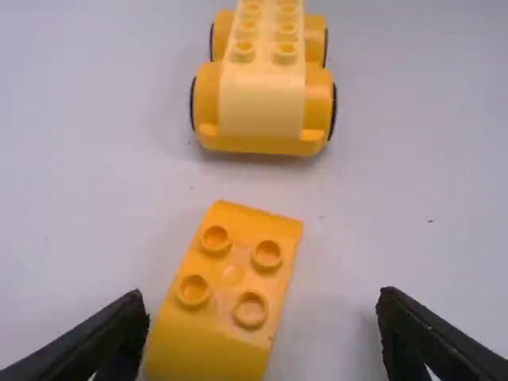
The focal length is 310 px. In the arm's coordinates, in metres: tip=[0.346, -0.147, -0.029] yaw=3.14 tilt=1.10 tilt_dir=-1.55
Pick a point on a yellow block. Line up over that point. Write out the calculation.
Yellow block: pixel (214, 329)
Spot straight below the gripper: (262, 305)
Gap right in the image: about -0.012 m
Gap up in the image: about -0.009 m
Image right, in the arm's axes = (cos(yaw), sin(yaw)) = (cos(3.14), sin(3.14)) = (-1.000, 0.002)
Image up, in the arm's axes = (-sin(yaw), cos(yaw)) = (-0.002, -1.000)
Move = gap right * image right + gap up * image up = -0.012 * (-1.000, 0.002) + (-0.009) * (-0.002, -1.000) = (0.012, 0.009) m
New position = tip + move = (0.346, -0.147) + (0.012, 0.009) = (0.358, -0.138) m
Distance to move = sqrt(0.012^2 + 0.009^2) = 0.015 m
Already lined up (within 0.02 m)? 0.015 < 0.02, so yes
